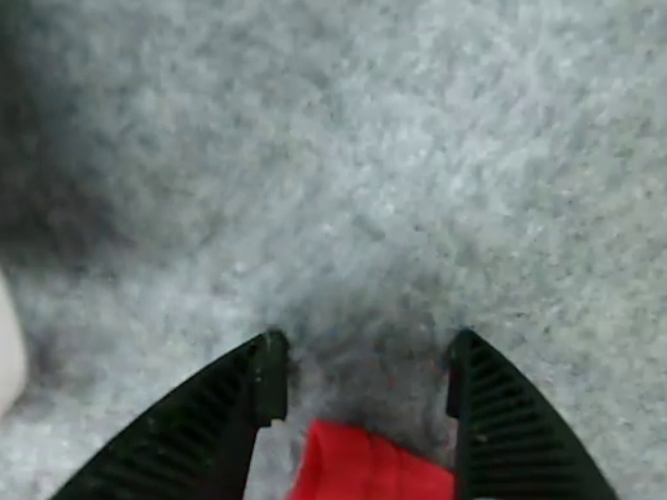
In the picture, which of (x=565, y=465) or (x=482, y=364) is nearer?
(x=565, y=465)

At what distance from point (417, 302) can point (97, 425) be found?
0.068m

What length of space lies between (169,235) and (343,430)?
54mm

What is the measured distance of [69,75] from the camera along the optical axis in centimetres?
9.2

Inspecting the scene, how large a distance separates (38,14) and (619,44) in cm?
9.2

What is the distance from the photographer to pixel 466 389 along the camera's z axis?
104 millimetres

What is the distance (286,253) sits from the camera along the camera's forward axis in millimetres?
106

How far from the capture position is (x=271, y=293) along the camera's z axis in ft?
0.357

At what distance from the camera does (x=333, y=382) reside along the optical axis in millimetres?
117

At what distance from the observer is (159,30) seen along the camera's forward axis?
0.091 metres

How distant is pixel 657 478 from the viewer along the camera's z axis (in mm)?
133

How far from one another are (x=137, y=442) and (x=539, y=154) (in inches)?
3.21

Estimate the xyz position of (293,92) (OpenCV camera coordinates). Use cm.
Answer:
(-0.7, -2.6, 9.6)

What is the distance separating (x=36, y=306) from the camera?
0.105 metres

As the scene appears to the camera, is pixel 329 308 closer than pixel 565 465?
No

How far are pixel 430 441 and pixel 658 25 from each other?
3.44 inches

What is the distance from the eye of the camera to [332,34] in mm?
94

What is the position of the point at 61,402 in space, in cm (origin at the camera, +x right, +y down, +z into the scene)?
(-5.3, 3.0, 11.3)

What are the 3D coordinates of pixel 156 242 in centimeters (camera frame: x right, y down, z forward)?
(-3.1, -0.1, 10.3)

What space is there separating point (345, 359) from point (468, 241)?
33mm
